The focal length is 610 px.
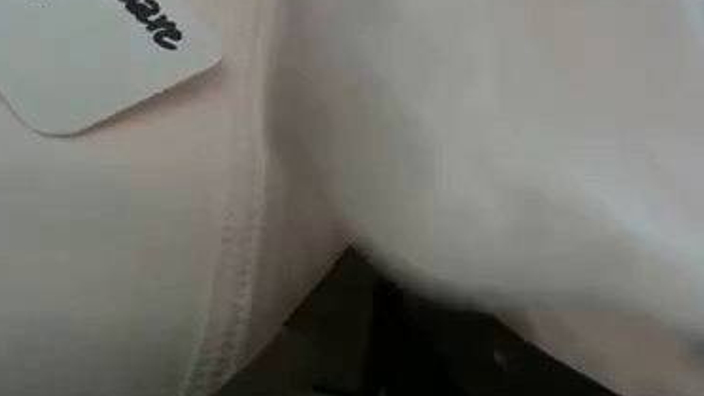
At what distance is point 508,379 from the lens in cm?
6.3

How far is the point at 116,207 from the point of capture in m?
0.120

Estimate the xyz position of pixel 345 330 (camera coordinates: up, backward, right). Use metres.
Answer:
(-0.016, -0.075, -0.001)

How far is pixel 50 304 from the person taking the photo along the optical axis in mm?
108

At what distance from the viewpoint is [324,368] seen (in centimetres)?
6.5

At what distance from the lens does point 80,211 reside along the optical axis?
4.60 inches

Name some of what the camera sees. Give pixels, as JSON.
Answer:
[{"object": "paper tag", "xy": [31, 6]}]

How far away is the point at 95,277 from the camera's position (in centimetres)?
11.3

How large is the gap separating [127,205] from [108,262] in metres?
0.012

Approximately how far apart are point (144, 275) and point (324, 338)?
57mm

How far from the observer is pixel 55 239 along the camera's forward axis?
0.372 ft

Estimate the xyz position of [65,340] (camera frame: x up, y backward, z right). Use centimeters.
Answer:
(-2.5, -10.7, -5.1)

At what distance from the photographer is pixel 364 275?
9.4 cm

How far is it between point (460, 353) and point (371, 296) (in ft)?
0.064
